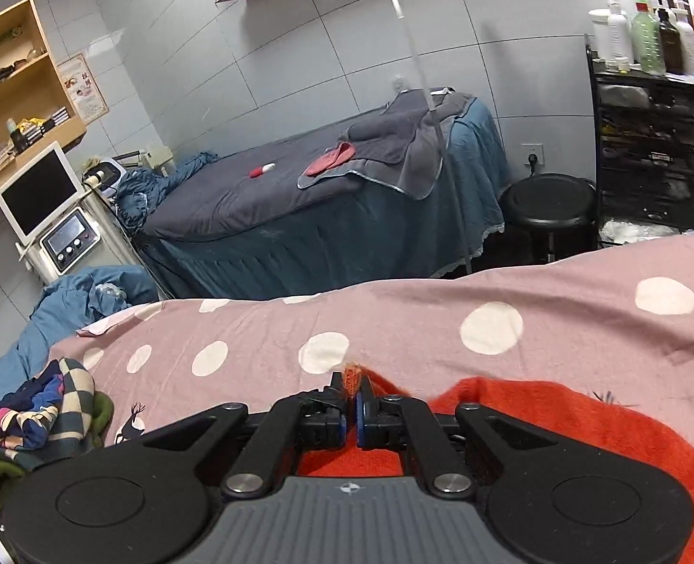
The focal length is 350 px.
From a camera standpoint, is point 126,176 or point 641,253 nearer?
point 641,253

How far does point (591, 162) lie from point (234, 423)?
1.394 metres

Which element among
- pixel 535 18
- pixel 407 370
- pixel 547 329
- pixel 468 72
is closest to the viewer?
pixel 547 329

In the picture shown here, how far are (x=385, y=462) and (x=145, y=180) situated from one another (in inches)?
75.73

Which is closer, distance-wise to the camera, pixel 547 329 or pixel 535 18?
pixel 547 329

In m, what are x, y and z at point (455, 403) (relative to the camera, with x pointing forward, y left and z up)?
(0.257, -0.084, -0.094)

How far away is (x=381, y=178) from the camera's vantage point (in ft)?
2.506

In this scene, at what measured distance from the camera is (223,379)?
0.459 meters

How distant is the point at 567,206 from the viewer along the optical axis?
827mm

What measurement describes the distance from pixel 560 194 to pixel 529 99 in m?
0.410

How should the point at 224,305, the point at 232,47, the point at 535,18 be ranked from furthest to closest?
the point at 232,47, the point at 535,18, the point at 224,305

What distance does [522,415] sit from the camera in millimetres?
239

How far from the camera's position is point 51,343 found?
658mm

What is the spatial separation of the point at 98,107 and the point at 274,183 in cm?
198.7

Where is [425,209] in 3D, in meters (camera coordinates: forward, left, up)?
(0.807, -0.183, 0.170)

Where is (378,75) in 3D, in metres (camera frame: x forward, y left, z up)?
(1.254, -0.122, 0.828)

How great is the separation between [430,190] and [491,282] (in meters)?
0.454

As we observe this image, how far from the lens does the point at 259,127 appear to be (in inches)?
69.21

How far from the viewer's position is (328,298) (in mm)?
521

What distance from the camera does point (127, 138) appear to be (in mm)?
2071

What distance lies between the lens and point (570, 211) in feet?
2.637

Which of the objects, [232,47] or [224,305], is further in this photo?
[232,47]

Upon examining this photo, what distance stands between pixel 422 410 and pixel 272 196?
0.964 metres
